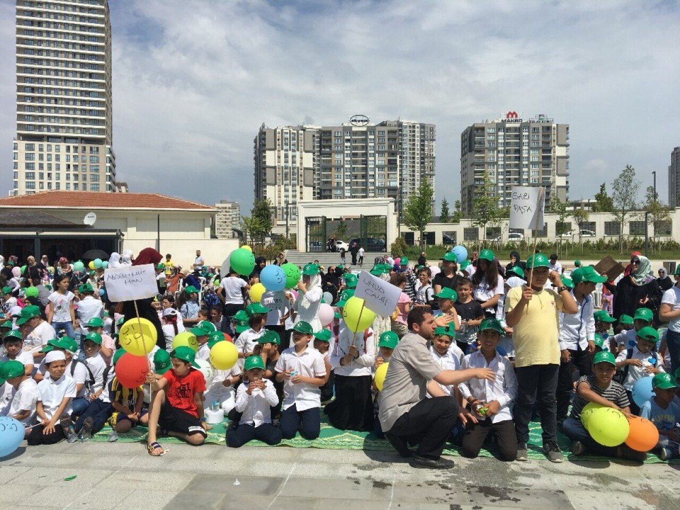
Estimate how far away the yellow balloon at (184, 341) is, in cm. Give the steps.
Edges: (171, 343), (197, 343)
True span ~ 32.5 cm
Span in the image = 197 - 171 = 26 px
Focal length ~ 560 px
Depth = focal length * true span / span in the image = 560 * 32.5 / 26 = 700.0 cm
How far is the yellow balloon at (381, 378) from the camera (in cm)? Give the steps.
Edges: (385, 362), (377, 391)
True span ~ 33.8 cm
Span in the image = sqrt((385 - 377)**2 + (391 - 362)**2) = 30 px
Depth = focal length * true span / span in the image = 560 * 33.8 / 30 = 630.9 cm
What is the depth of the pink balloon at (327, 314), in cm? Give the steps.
Edges: (325, 303), (325, 326)
True span ~ 33.9 cm
Span in the image = 326 - 303 = 23 px
Depth = focal length * true span / span in the image = 560 * 33.9 / 23 = 825.4 cm
